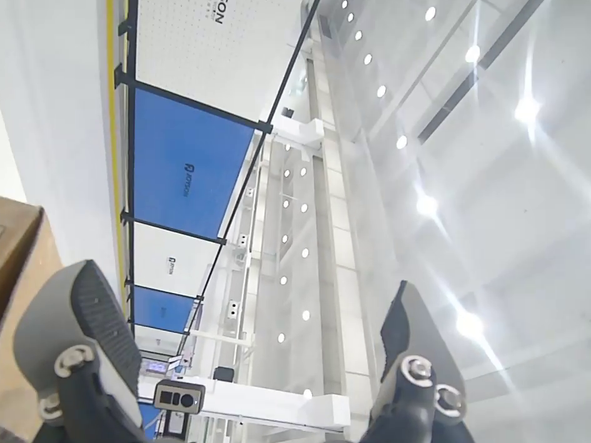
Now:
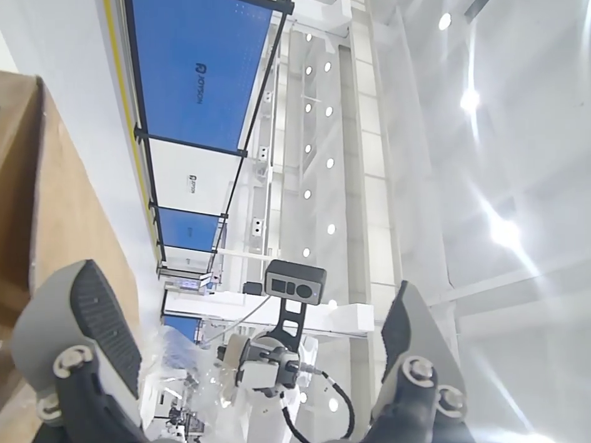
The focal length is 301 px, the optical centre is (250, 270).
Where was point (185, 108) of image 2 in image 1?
[172, 197]
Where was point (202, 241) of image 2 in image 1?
[175, 322]
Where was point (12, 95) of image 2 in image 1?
[17, 220]
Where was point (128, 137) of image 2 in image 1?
[114, 221]
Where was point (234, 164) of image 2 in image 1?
[214, 249]
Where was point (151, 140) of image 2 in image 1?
[136, 224]
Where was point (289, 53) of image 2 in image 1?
[270, 158]
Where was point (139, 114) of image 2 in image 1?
[127, 199]
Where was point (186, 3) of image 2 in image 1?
[182, 115]
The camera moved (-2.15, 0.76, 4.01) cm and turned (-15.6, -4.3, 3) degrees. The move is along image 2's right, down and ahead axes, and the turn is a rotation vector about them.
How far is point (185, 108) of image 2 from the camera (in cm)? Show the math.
Match in image 1: (172, 197)
Lens distortion: small
With the camera's turn undone = (172, 197) rotated by (15.6, 4.3, -3) degrees = (182, 108)
Disparity in x = 182 − 185 = -3 px, too small to triangulate
Depth ≈ 260.6 cm
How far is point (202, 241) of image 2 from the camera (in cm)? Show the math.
Match in image 1: (175, 322)
Lens distortion: small
With the camera's turn undone = (175, 322) rotated by (15.6, 4.3, -3) degrees = (200, 242)
Disparity in x = 200 − 202 = -2 px, too small to triangulate
Depth ≈ 472.3 cm
